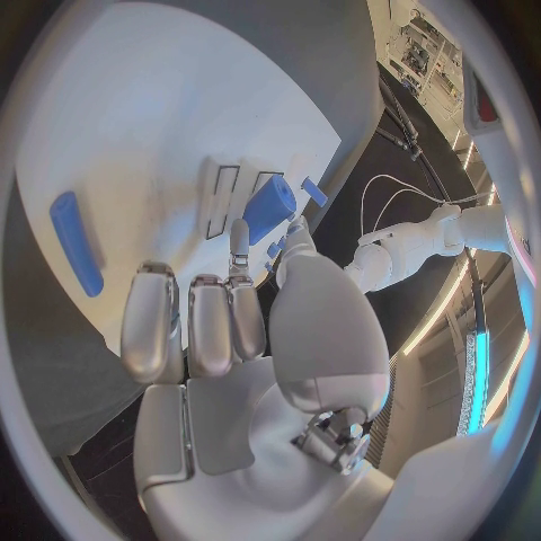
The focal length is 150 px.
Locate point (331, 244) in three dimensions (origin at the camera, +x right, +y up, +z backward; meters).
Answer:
(0.330, 0.102, -0.700)

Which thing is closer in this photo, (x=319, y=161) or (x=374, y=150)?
(x=319, y=161)

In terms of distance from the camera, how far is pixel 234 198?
11.5cm

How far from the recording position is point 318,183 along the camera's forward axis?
11.29 inches

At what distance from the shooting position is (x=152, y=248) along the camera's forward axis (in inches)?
3.64

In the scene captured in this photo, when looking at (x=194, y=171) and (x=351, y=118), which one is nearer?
(x=194, y=171)

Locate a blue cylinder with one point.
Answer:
(76, 241)

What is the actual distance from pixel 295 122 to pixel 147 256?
0.162m

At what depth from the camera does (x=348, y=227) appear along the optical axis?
0.629 m

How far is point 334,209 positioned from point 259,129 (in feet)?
2.127

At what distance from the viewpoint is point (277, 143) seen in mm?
125

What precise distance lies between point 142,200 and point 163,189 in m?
0.014

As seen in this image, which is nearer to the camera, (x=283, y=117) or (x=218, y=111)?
(x=218, y=111)

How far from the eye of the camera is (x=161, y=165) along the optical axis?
0.065 meters

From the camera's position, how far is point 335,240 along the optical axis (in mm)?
685

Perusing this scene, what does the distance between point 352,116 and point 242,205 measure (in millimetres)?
267

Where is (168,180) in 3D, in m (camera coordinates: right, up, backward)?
(-0.058, 0.043, -0.074)

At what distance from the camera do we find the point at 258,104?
0.270 feet
